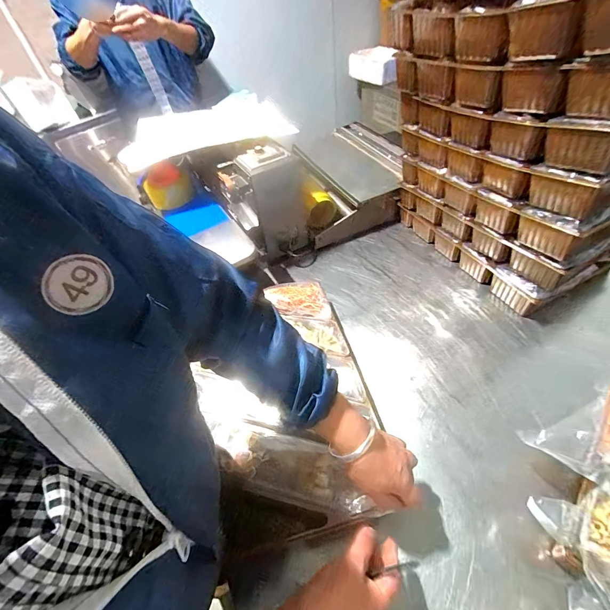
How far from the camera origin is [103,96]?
1.316m

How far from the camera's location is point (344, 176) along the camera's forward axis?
3.844 ft

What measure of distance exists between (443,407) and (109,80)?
5.385ft

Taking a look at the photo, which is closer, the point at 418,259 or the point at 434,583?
the point at 434,583

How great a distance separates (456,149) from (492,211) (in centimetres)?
15.2

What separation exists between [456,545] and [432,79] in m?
0.856

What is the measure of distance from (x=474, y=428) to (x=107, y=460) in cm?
58.8

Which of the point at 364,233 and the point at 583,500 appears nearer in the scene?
the point at 583,500

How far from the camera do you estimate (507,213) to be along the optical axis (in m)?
0.635

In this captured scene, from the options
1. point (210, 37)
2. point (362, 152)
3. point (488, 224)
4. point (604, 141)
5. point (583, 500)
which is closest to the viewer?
point (583, 500)

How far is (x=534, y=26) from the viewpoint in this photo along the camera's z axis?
19.39 inches

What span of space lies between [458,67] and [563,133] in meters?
0.230

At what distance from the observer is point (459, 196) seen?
2.383 feet

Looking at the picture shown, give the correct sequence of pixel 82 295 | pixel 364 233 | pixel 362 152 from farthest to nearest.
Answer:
pixel 362 152, pixel 364 233, pixel 82 295

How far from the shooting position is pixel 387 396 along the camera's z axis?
0.611 metres

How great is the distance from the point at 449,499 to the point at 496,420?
163 mm

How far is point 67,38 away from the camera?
3.583 ft

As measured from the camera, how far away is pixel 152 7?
1152mm

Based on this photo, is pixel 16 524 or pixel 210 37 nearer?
pixel 16 524

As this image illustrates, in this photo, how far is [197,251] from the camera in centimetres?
29.1

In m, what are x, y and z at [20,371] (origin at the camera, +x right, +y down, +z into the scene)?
(-0.104, 0.024, 0.116)

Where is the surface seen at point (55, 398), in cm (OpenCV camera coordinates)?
(-9.5, 3.6, 12.2)

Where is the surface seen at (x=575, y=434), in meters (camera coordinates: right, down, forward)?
(0.385, 0.184, 0.455)
